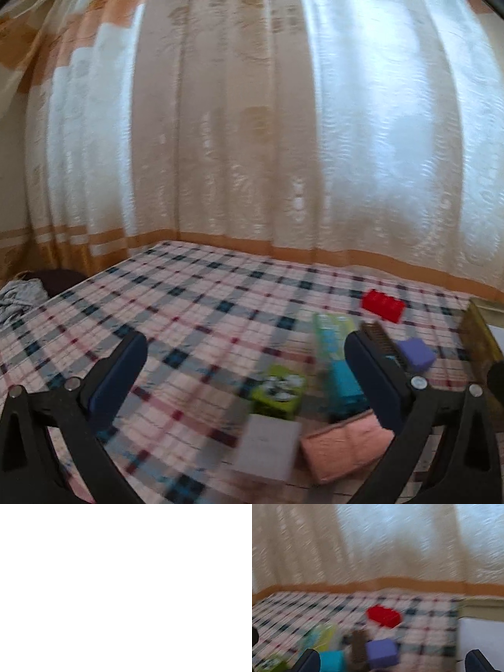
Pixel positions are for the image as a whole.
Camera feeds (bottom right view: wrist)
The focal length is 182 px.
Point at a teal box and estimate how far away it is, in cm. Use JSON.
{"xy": [332, 668], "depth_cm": 19.2}
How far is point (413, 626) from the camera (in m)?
0.315
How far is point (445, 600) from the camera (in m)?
0.386
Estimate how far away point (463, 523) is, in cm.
33.0
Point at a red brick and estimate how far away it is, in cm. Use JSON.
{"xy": [384, 616], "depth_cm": 32.5}
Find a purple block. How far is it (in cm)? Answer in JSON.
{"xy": [382, 653], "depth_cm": 23.0}
